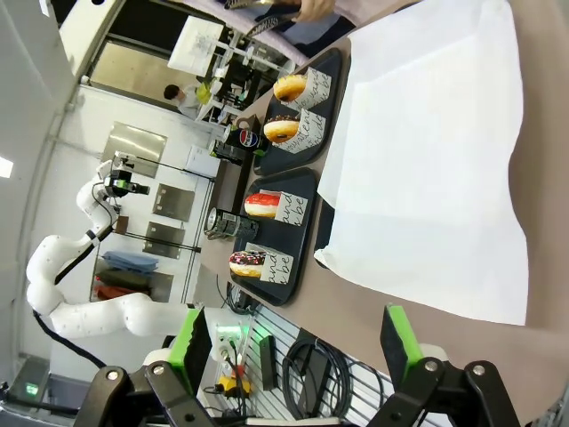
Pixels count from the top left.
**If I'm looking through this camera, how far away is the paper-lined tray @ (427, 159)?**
35.3 cm

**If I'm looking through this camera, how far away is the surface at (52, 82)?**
276.1 cm

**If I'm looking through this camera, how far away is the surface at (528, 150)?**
24.4 cm

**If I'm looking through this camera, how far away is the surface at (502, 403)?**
6.9 cm

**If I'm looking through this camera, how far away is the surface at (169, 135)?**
387.4 cm

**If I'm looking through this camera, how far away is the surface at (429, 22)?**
36.0 cm

